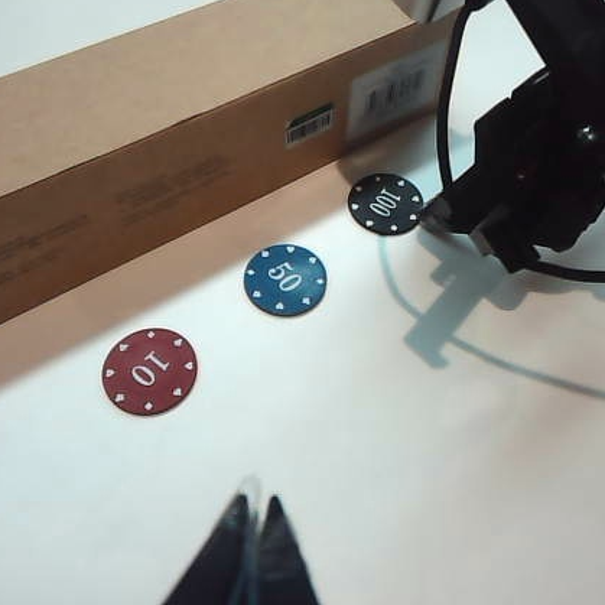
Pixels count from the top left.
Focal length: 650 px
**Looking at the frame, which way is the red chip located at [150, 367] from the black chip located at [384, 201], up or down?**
down

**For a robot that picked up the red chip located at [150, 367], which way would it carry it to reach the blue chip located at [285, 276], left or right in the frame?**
right

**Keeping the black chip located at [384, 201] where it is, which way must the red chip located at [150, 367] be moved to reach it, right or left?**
right

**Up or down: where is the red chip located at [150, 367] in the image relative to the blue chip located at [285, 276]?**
down

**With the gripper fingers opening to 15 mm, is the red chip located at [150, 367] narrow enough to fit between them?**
No.

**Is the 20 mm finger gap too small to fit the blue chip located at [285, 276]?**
Yes.

